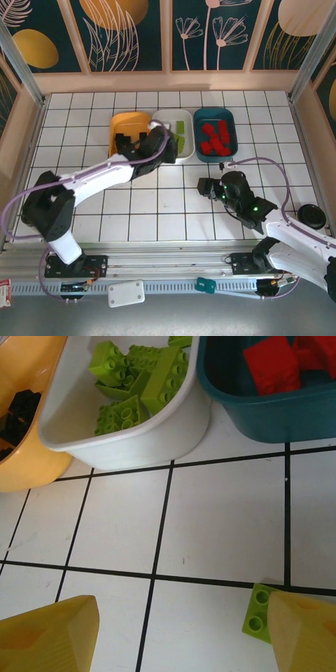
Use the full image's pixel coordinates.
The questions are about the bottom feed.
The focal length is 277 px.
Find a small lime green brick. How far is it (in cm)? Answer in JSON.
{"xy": [257, 612], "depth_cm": 16.7}
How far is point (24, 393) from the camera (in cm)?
38.9
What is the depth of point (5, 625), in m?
0.070
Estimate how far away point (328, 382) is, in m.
0.211
